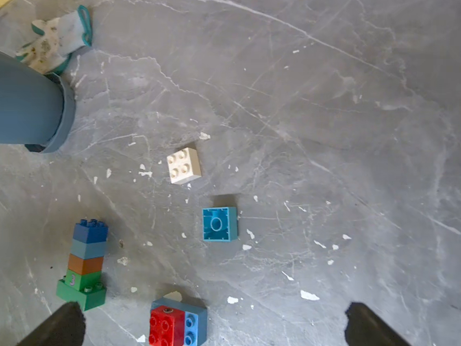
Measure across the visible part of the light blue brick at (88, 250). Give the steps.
Physical size ≈ 4.5 cm
Edge pixels: (71, 249), (105, 251)
Size in the image = √((105 − 71)² + (251 − 249)²) = 34 px
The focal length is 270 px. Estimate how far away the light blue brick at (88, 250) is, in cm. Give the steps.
Depth = focal length × physical size ÷ size in the image = 270 × 4.5 ÷ 34 = 35.7 cm
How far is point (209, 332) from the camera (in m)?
0.298
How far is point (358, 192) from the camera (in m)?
0.250
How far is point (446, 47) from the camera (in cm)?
23.4
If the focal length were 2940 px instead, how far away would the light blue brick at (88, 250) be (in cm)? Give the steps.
Depth = focal length × physical size ÷ size in the image = 2940 × 4.5 ÷ 34 = 389.1 cm
